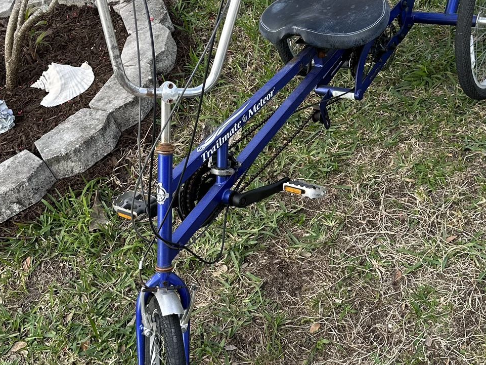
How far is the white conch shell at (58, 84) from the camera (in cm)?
344.5
